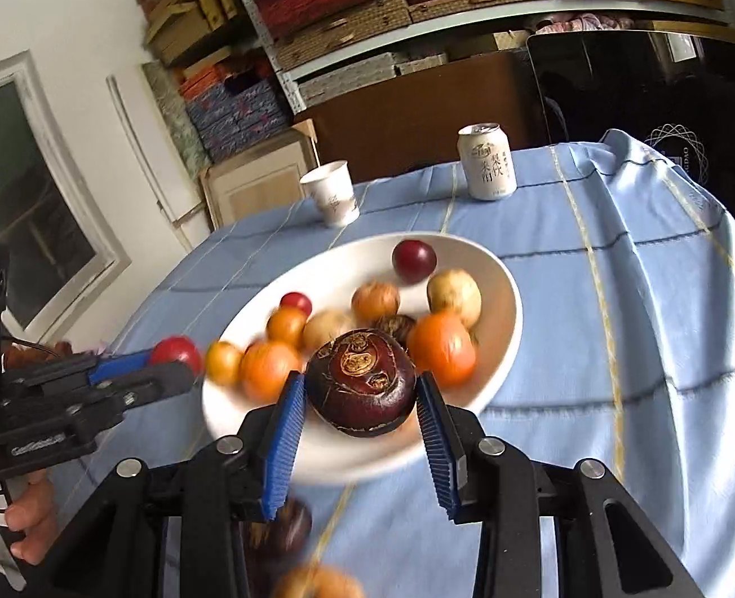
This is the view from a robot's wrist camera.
The dark purple fruit near (x=362, y=383) sits 11 centimeters from the camera.
The z-distance from the camera to the blue tablecloth near (x=642, y=315) is 19 centimeters.
Subtracting the depth of pixel (x=194, y=419) from that of pixel (x=223, y=17) gives 78 centimeters.
Measured from the camera, the closer of pixel (x=300, y=240) and pixel (x=305, y=17) is pixel (x=300, y=240).
